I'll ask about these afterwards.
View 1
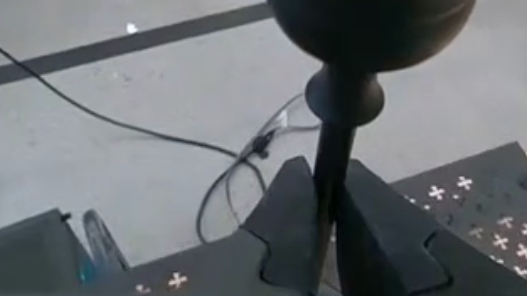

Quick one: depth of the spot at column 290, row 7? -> Approx. 0.08 m
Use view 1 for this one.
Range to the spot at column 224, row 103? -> Approx. 1.49 m
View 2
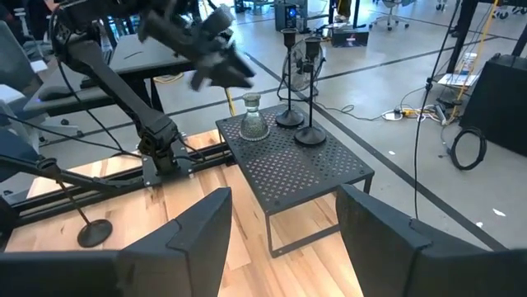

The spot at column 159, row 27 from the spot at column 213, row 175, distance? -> Approx. 0.39 m
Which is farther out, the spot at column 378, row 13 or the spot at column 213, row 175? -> The spot at column 378, row 13
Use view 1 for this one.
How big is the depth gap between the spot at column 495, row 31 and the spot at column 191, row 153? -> Approx. 0.25 m
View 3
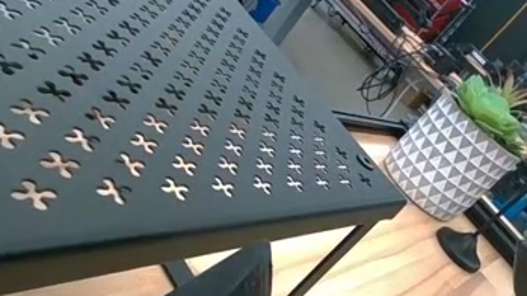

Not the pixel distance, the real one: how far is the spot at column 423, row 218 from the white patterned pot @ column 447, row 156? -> Approx. 0.08 m
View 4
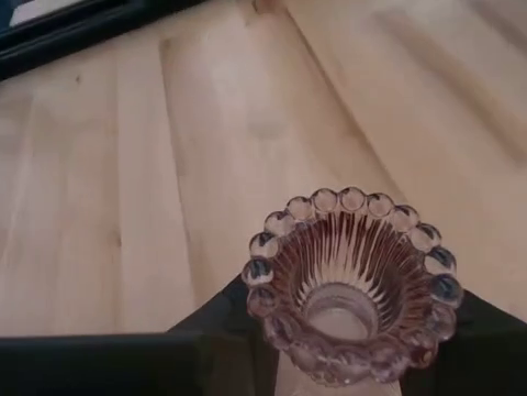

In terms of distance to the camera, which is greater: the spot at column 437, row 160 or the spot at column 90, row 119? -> The spot at column 90, row 119
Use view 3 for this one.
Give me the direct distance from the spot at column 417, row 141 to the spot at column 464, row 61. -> Approx. 1.91 m
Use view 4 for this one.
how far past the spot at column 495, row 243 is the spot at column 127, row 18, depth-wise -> Approx. 0.23 m
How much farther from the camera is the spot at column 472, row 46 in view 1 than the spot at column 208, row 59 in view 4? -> 1.27 m
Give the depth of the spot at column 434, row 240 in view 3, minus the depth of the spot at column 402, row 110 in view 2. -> -1.92 m
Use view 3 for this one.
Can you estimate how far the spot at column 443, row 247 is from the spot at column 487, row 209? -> Approx. 0.22 m
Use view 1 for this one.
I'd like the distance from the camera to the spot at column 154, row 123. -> Approx. 1.45 m
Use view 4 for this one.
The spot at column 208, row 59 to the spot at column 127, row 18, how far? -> Approx. 0.14 m
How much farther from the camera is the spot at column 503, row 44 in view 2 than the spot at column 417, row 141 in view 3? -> 2.79 m
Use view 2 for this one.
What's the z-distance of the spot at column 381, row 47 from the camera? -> Approx. 4.01 m
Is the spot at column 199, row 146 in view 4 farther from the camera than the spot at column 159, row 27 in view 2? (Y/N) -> N
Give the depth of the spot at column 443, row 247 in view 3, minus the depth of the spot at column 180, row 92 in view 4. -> 0.22 m
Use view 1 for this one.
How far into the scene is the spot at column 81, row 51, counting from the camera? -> Approx. 1.57 m
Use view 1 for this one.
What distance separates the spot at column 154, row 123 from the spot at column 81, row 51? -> Approx. 0.34 m
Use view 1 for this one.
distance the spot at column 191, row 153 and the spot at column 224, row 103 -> Approx. 0.18 m
